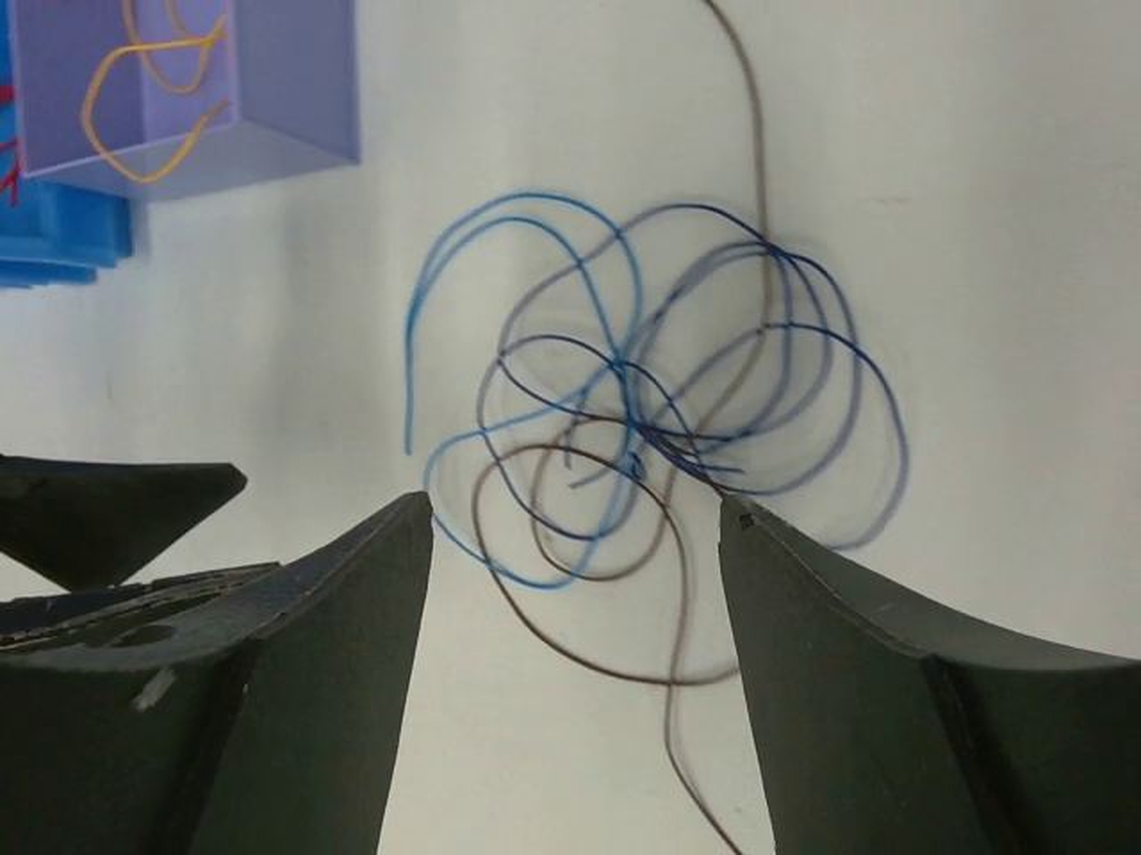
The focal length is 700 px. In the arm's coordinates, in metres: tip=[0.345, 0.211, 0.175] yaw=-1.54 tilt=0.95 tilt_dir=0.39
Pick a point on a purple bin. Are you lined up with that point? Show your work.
Purple bin: at (282, 66)
Spot straight below the gripper: (743, 465)
Gap right in the picture ≈ -0.195 m
Gap up in the picture ≈ 0.180 m
Picture right, in the arm's axes = (cos(yaw), sin(yaw)) = (cos(-1.54), sin(-1.54)) = (0.031, -1.000)
Picture up, in the arm's axes = (-sin(yaw), cos(yaw)) = (1.000, 0.031)
Move = gap right * picture right + gap up * picture up = -0.195 * (0.031, -1.000) + 0.180 * (1.000, 0.031) = (0.174, 0.201) m
Goal = tip + move = (0.345, 0.211) + (0.174, 0.201) = (0.519, 0.412) m
Length of the move = sqrt(0.174^2 + 0.201^2) = 0.266 m
Lined up (within 0.02 m)? 0.266 >= 0.02, so no
